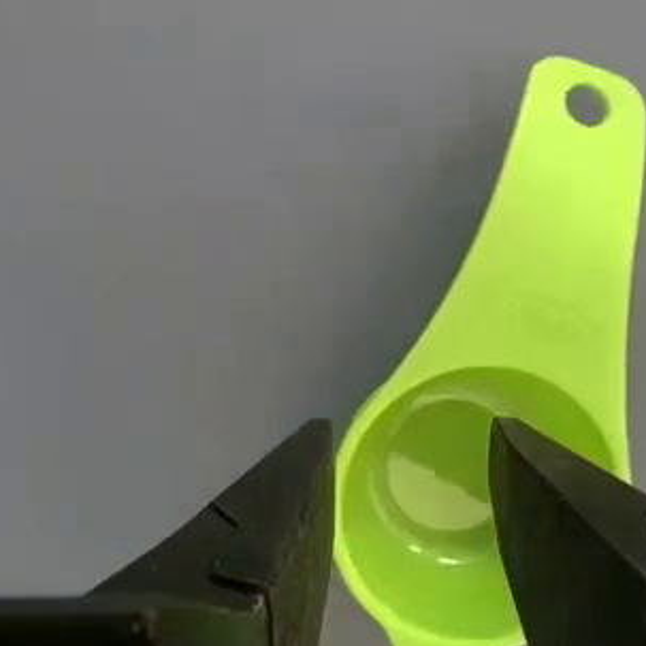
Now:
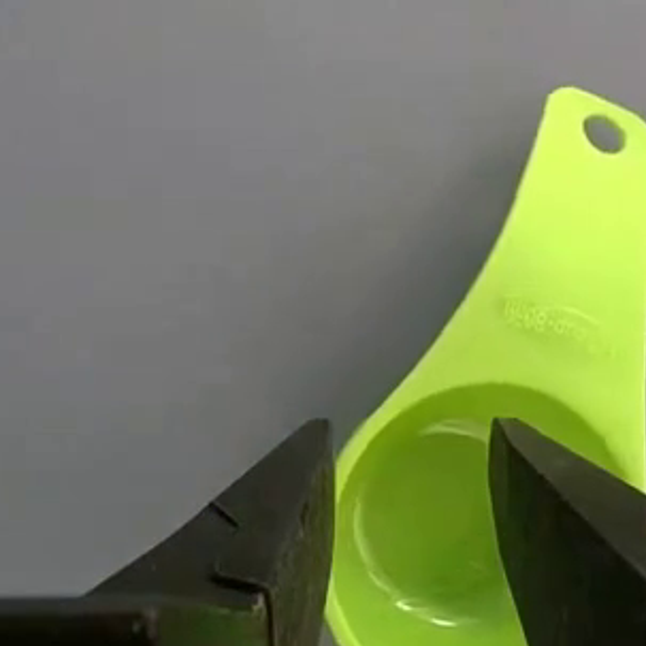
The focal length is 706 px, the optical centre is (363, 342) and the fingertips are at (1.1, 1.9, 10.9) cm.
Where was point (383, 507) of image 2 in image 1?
[393, 467]
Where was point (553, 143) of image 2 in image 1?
[535, 120]
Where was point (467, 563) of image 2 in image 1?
[473, 505]
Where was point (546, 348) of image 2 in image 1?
[534, 332]
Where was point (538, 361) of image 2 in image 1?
[527, 345]
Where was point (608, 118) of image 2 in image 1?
[593, 86]
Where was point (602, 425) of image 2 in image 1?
[587, 403]
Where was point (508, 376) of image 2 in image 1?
[500, 360]
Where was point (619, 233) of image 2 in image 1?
[601, 210]
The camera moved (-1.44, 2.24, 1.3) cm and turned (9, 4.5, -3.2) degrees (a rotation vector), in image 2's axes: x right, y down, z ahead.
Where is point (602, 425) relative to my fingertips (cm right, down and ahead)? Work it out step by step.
In image 1: (587, 403)
Lens distortion: small
With the camera's turn undone = (587, 403) rotated by (-9, -4.5, 3.2) degrees = (526, 526)
Parallax in y = 526 − 425 = 101 px
Pixels from centre = 526 − 342 = 184 px
Depth = (focal length × move down − pixels from centre × move ahead) / parallax = (706 × 2.24 − 184 × 1.3) / 101 = (1581.44 − 239.2) / 101 = 1342.24 / 101 = 13.3 cm
Right of the camera = (x − centre x) × depth / focal length = (602 − 363) × 13.3 / 706 = 4.5 cm
Down from the camera = (y − centre y) × depth / focal length = (425 − 342) × 13.3 / 706 = 1.6 cm
From the fingertips = (right, down, depth) − fingertips = (4.5, 1.6, 13.3) − (1.1, 1.9, 10.9) = (3.4, -0.3, 2.4) cm
Between the fingers? no
